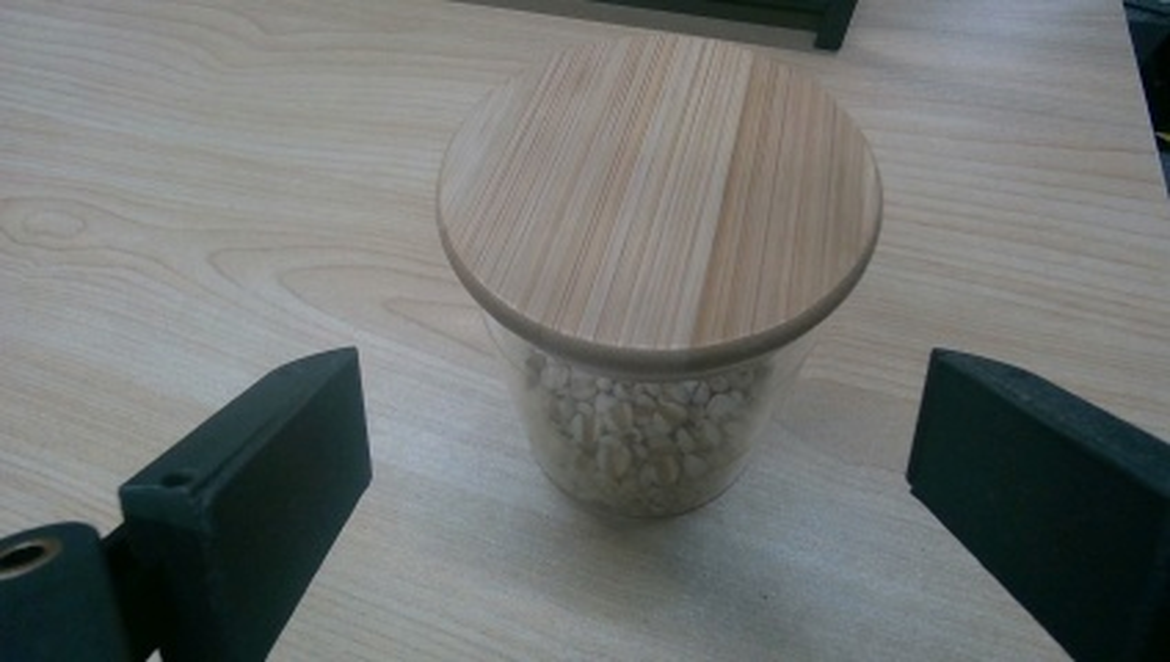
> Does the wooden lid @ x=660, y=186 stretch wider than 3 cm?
yes
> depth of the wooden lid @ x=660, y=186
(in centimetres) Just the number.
8.8
